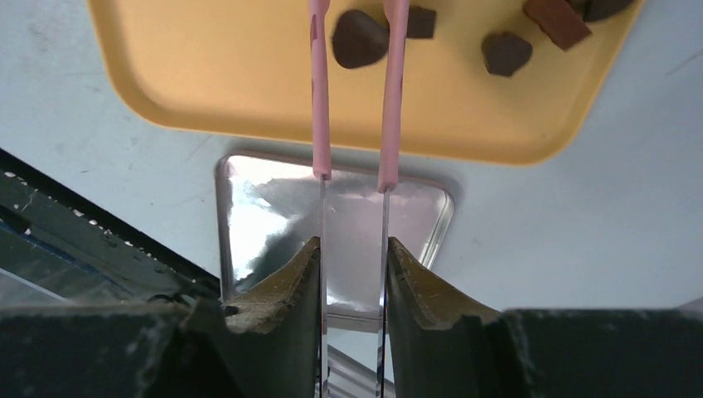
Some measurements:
If the yellow tray seen at (x=207, y=67) is the target, which direction of camera turn would correct the aim, right or left?
(a) left (b) right
(a) left

To slide the yellow tray seen at (x=207, y=67) toward the centre of the photo, which side of it should you push on, left or right?
(a) left (b) right
(a) left

